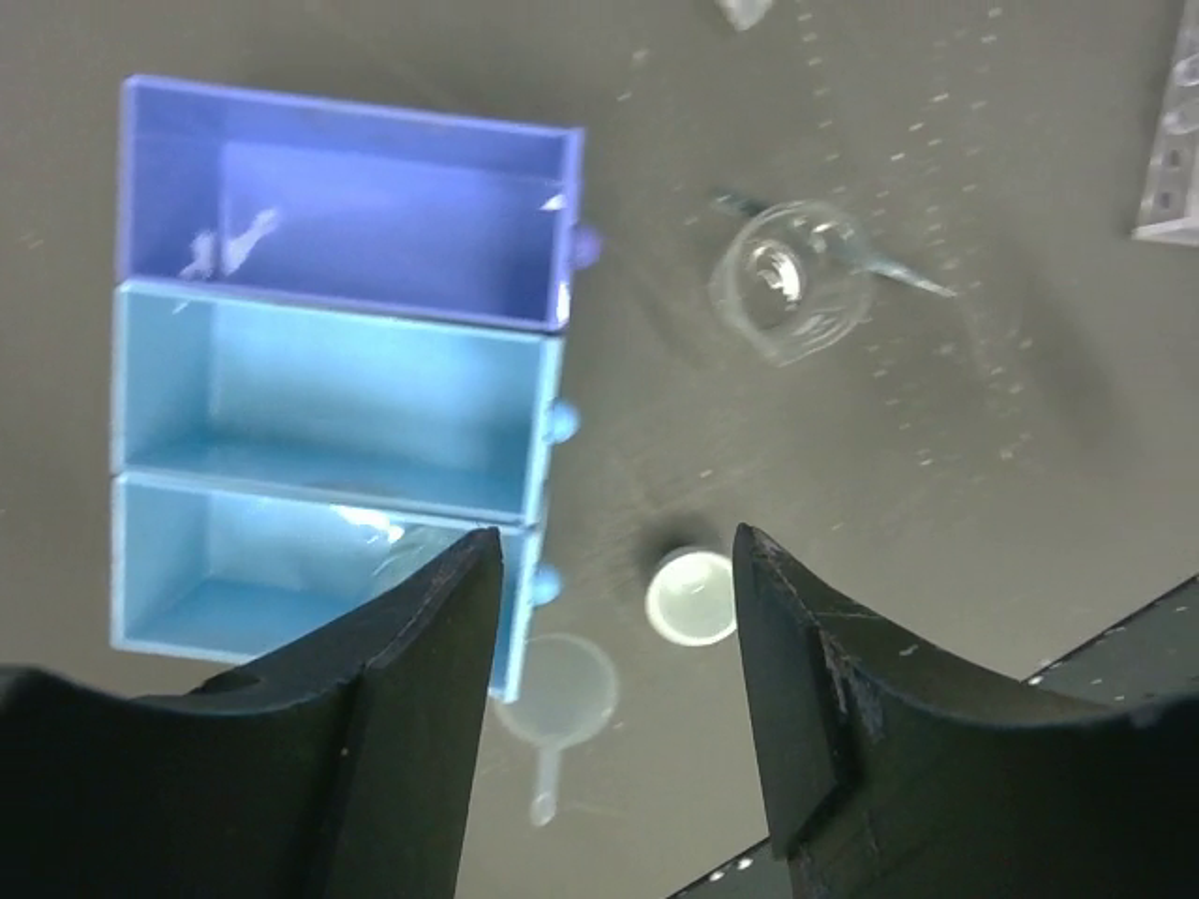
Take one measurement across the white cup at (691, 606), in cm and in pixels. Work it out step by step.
Actual size: about 4.7 cm
Opposite edges: (691, 549), (691, 647)
Apparent size = 647 - 549 = 98 px
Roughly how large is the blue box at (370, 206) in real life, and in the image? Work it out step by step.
Actual size: about 17.1 cm
Opposite edges: (120, 177), (574, 231)
Apparent size = sqrt((574 - 120)^2 + (231 - 177)^2) = 457 px
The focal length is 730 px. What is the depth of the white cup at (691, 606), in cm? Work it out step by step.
Distance from the camera = focal length * actual size / apparent size = 730 * 4.7 / 98 = 35.0 cm
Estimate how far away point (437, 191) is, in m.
0.339
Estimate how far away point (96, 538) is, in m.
0.363
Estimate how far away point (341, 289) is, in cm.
34.4
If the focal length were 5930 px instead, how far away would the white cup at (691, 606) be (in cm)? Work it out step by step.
Distance from the camera = focal length * actual size / apparent size = 5930 * 4.7 / 98 = 284.4 cm
